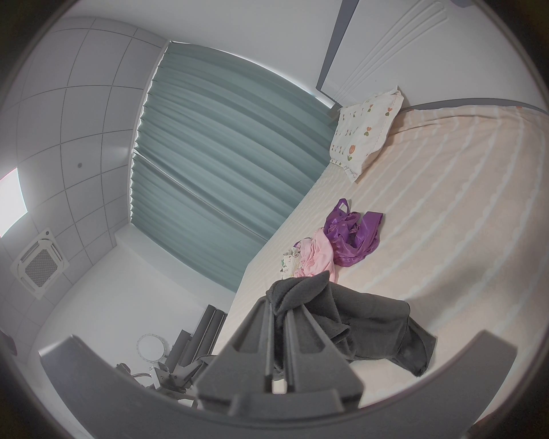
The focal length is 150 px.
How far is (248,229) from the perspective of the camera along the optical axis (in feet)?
6.576

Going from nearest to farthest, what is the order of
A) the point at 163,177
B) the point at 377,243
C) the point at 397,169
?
the point at 377,243, the point at 397,169, the point at 163,177

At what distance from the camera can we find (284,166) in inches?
61.44

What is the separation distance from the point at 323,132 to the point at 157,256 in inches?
135.11

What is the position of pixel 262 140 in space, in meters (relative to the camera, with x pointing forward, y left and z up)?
(1.460, 0.125, 0.845)

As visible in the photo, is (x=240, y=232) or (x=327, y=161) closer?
(x=327, y=161)

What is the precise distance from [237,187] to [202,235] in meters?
1.045

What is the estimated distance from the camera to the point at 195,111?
135.8 cm

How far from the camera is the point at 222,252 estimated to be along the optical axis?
7.660 ft

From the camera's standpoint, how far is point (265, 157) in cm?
154.2

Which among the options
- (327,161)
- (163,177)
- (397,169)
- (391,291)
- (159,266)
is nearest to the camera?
(391,291)

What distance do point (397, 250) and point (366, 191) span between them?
0.970ft

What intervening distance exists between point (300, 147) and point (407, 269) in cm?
148.7

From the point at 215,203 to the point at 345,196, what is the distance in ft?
5.544

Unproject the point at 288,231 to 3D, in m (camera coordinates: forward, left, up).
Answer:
(1.133, -0.116, -0.094)

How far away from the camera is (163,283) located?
88.40 inches

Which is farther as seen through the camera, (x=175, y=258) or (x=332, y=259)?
(x=175, y=258)

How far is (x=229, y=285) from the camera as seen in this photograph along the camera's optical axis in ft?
9.162

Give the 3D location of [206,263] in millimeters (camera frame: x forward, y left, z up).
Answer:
(2547, 1259, -820)

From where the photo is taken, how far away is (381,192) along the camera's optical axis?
424 millimetres

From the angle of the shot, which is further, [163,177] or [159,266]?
[159,266]

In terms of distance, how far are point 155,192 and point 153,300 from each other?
1.896 m

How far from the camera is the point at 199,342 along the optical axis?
182.6 centimetres
